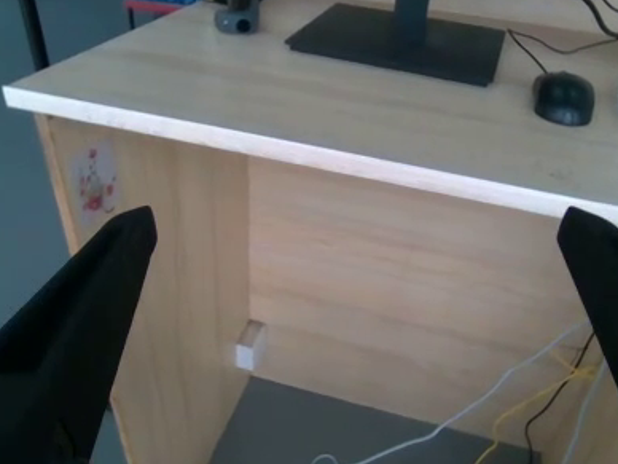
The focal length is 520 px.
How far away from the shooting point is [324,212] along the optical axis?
1020mm

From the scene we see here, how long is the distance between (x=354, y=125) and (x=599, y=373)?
0.84m

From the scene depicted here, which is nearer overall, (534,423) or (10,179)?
(534,423)

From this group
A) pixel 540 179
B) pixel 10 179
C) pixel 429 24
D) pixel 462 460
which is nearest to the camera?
pixel 540 179

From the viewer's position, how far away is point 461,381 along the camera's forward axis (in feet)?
3.88

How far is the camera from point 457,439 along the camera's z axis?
1232mm

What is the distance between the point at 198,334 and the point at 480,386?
0.65 metres

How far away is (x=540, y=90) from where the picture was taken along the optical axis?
498mm

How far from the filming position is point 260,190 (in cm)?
102.8

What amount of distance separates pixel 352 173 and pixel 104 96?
0.22 m

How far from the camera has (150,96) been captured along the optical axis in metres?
0.46

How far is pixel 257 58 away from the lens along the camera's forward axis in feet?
1.84

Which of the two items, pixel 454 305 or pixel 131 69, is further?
pixel 454 305

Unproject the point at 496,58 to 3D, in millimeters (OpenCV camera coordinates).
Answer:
(212, -194, 589)

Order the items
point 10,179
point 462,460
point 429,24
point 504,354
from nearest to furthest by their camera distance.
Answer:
point 429,24 < point 504,354 < point 462,460 < point 10,179

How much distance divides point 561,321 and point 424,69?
2.282ft

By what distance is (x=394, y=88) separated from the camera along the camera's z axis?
20.37 inches

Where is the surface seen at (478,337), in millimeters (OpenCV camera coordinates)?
(361, 224, 1096)

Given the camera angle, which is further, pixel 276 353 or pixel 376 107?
pixel 276 353

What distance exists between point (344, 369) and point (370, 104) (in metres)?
0.91

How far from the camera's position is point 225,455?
1212 millimetres

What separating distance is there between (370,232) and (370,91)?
52.9 centimetres

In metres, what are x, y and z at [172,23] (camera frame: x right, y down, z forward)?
(-0.162, -0.250, 0.641)
